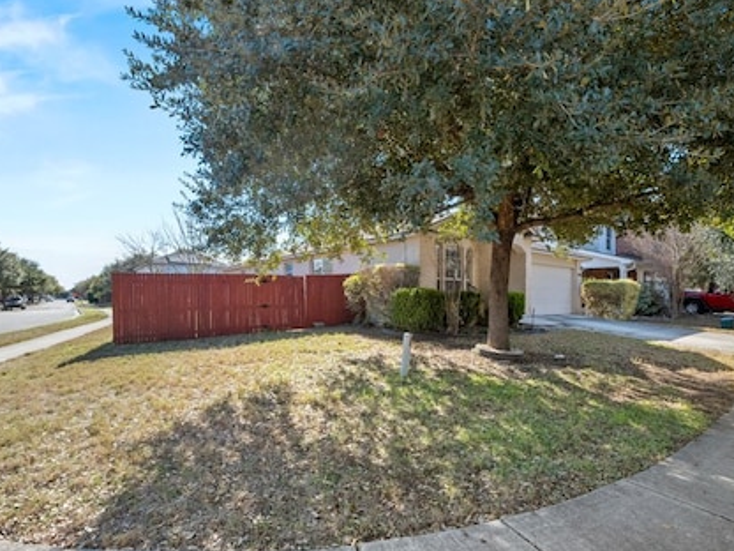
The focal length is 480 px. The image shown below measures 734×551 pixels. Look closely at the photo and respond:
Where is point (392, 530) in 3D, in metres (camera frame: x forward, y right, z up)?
(2.93, 0.16, -1.61)

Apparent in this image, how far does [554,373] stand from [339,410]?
13.2ft

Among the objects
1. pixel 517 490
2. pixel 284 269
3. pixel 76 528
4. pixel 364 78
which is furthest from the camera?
pixel 284 269

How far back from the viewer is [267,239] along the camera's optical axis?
5.78 meters

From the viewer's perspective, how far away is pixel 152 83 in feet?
17.2

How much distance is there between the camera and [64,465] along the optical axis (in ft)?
12.6

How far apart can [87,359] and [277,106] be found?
7.30 m

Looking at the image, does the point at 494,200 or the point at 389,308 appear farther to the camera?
the point at 389,308

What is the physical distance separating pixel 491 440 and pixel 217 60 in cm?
450

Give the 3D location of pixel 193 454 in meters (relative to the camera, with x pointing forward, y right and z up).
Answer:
(4.11, -1.55, -1.60)

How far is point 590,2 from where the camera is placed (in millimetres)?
4315

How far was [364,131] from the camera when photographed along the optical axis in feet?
17.1

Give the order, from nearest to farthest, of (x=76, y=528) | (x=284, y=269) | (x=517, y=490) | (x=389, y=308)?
(x=76, y=528) < (x=517, y=490) < (x=389, y=308) < (x=284, y=269)

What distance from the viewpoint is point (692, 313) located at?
2275 centimetres

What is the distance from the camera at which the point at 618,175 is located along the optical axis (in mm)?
6786

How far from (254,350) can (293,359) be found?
1464 mm

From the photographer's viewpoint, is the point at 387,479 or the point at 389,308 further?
the point at 389,308

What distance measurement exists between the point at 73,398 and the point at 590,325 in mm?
14048

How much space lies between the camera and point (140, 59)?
5.24 metres

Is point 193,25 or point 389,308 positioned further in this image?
point 389,308

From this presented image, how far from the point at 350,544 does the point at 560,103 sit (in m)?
3.76

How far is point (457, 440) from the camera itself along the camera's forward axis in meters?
4.51

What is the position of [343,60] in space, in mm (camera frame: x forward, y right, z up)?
(4718, -242, 2070)
